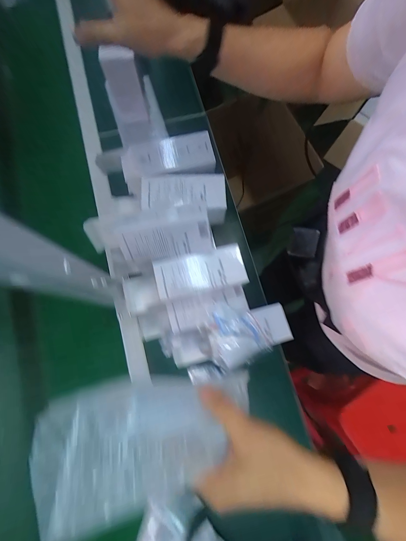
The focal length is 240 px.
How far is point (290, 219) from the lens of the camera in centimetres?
116.4

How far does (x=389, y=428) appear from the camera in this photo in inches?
32.00

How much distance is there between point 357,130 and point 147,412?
1477 millimetres

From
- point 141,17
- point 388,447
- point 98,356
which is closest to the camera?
point 141,17

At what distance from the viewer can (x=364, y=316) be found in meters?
0.211

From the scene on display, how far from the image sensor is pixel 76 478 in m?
0.137

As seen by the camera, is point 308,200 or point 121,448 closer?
point 121,448

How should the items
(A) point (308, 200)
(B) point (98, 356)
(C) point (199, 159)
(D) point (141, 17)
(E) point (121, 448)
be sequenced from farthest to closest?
(A) point (308, 200) > (B) point (98, 356) > (C) point (199, 159) > (D) point (141, 17) > (E) point (121, 448)

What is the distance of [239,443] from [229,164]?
84.7cm

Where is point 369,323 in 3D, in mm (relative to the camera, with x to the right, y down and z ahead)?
(141, 45, 207)

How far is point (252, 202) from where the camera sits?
1.023 meters

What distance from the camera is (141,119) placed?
61.6 centimetres

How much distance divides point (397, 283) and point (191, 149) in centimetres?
41.7

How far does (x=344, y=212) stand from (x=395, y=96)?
0.097 meters

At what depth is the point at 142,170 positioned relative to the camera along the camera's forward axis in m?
0.483

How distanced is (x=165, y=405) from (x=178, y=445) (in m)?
0.032

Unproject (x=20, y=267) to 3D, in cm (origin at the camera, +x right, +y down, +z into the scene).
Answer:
(-71.4, -1.2, 95.7)

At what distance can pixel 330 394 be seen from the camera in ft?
2.948

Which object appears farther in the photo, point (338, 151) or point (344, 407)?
point (338, 151)

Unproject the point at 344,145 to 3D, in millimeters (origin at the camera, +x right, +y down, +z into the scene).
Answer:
(671, -592, 1158)

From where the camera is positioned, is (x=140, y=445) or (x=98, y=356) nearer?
(x=140, y=445)

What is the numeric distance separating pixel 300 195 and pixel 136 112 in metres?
0.782

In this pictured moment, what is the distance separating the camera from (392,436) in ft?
2.630
